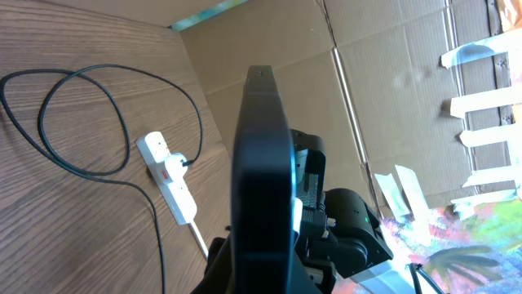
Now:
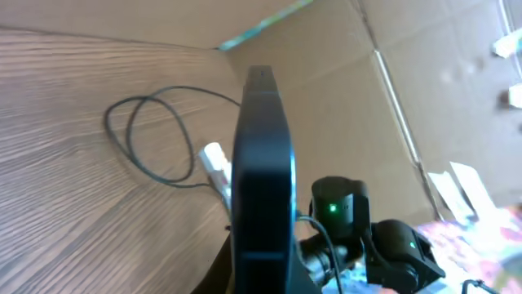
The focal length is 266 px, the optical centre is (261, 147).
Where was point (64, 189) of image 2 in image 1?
out of view
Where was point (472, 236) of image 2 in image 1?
[406, 233]
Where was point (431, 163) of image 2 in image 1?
[377, 165]
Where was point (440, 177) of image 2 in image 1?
[385, 178]
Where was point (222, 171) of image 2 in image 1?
[163, 163]
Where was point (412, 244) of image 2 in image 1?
moved
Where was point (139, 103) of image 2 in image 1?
[59, 80]
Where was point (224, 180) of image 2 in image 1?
[165, 173]
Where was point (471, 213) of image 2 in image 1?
[408, 212]
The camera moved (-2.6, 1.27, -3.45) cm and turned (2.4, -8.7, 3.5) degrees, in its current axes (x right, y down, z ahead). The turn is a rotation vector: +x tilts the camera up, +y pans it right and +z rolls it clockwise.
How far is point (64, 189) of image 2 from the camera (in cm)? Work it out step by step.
Same point in image 1: out of view, so can't triangulate
Depth by eye ≈ 32.1 cm
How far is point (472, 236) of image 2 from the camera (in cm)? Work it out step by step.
Same point in image 1: (406, 233)
Lens distortion: small
Corrected for the turn = (406, 233) rotated by (-2.4, 8.7, -3.5) degrees = (473, 244)
Shift in y = 244 − 236 = 8 px, too small to triangulate
Depth by eye ≈ 86.8 cm
